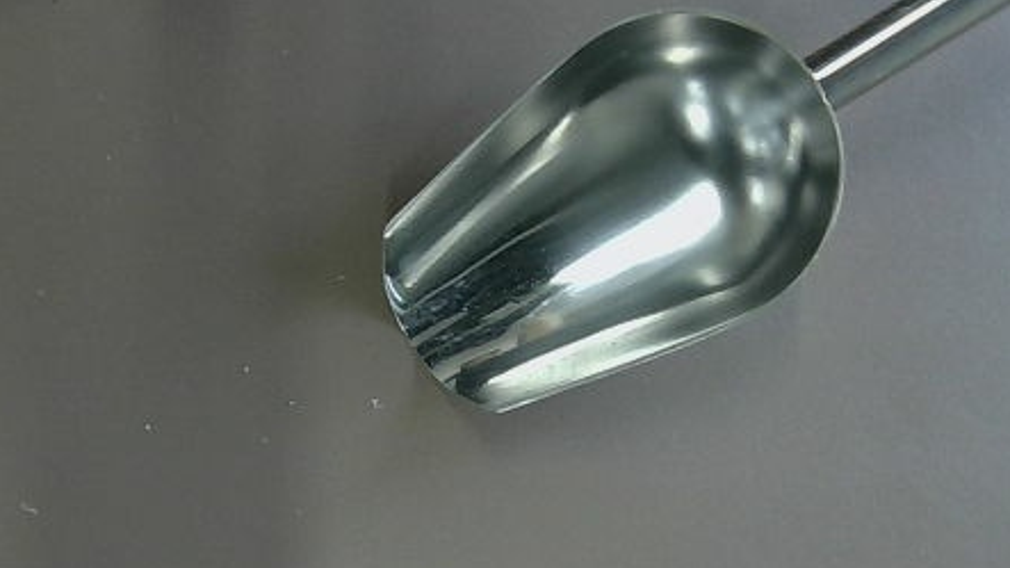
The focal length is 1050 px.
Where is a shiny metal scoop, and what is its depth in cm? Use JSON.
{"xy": [650, 195], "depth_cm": 32.8}
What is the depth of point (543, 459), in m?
0.355
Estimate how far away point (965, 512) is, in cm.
36.0
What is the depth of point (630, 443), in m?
0.356
